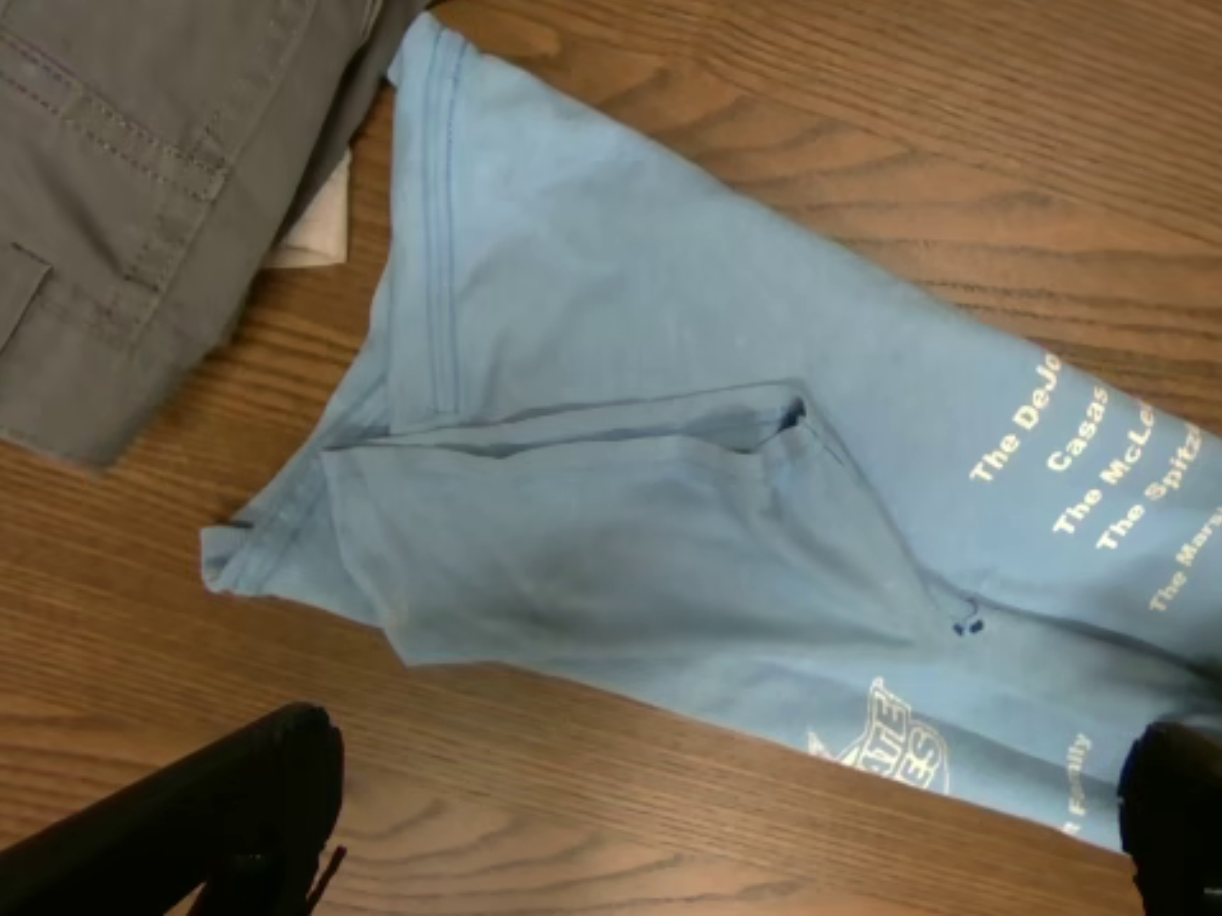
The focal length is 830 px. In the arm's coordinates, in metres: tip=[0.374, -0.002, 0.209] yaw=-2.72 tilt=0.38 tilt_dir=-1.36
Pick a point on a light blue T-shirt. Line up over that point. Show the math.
Light blue T-shirt: at (687, 478)
Going straight down, the gripper lands at: (687, 504)
Offset right in the image: about 0.001 m
Offset up in the image: about 0.009 m
Image right, in the arm's axes = (cos(yaw), sin(yaw)) = (cos(-2.72), sin(-2.72)) = (-0.912, -0.409)
Image up, in the arm's axes = (-sin(yaw), cos(yaw)) = (0.409, -0.912)
Move = offset right * image right + offset up * image up = 0.001 * (-0.912, -0.409) + 0.009 * (0.409, -0.912) = (0.003, -0.009) m
Target = tip + move = (0.374, -0.002) + (0.003, -0.009) = (0.377, -0.011) m
Distance to move = sqrt(0.003^2 + (-0.009)^2) = 0.009 m
Lined up before the move (within 0.02 m)? 0.009 < 0.02, so yes
